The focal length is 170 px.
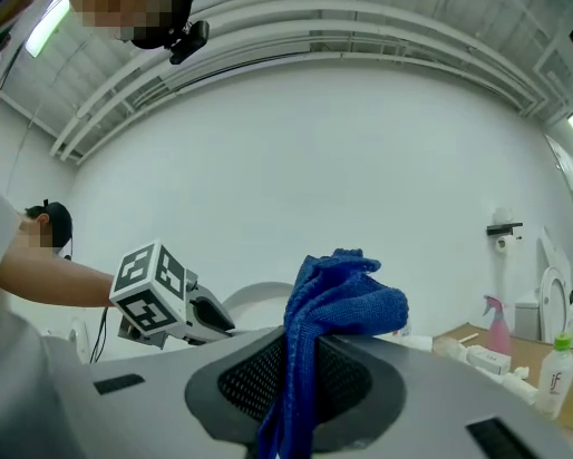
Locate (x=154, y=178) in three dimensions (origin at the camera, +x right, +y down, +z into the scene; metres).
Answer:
(-0.916, -0.363, 0.992)

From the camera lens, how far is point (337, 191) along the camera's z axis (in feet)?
2.46

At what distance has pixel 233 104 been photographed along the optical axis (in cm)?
109.0

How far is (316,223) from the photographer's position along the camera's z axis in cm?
71.6

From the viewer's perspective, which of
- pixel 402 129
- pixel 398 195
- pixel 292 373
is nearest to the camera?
pixel 292 373

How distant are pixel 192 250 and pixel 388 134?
1.25 metres

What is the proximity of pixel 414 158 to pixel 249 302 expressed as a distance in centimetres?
104.9

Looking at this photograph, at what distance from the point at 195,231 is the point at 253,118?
792 mm

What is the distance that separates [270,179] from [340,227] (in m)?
0.41

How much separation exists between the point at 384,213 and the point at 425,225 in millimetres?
220

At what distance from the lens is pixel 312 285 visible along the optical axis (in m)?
0.10

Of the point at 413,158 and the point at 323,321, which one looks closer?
the point at 323,321

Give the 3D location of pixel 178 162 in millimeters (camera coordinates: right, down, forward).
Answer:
(-715, -454, 988)

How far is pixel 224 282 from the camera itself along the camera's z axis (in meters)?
0.70

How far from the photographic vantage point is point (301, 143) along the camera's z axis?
86.7cm

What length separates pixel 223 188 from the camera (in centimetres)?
85.0

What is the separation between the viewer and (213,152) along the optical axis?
0.95 metres

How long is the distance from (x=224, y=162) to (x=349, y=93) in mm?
983

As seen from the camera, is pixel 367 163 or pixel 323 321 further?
pixel 367 163

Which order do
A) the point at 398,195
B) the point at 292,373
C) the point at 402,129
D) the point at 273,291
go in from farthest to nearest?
the point at 402,129 > the point at 398,195 > the point at 273,291 > the point at 292,373

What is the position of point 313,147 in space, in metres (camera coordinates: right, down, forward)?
(0.141, -0.440, 0.846)

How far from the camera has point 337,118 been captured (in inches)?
35.29
